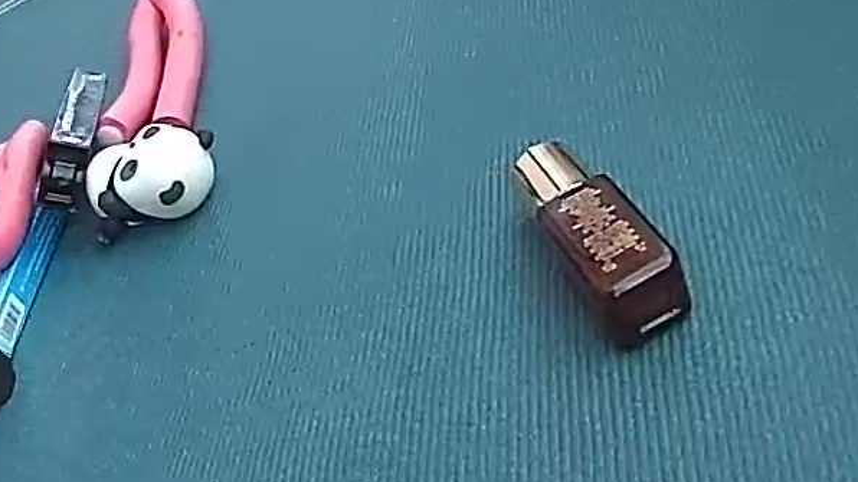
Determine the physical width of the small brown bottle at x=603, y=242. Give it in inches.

0.8 in.

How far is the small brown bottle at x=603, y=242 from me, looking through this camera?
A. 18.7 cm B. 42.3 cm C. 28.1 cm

A

